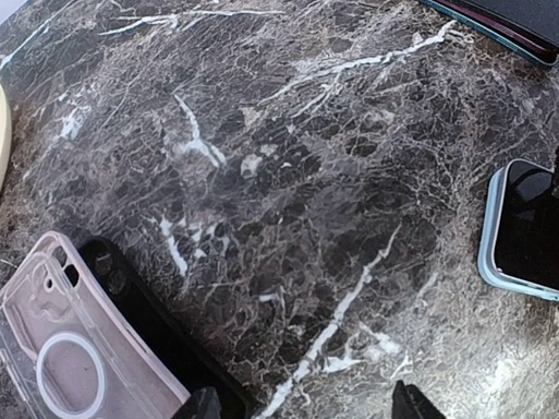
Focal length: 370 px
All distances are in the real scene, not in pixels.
A straight line from point (476, 418) to point (129, 386) would be 8 inches long.
The camera sees point (33, 346) at a depth of 8 inches.
As the crow flies, point (522, 411) to point (100, 291) is 10 inches.
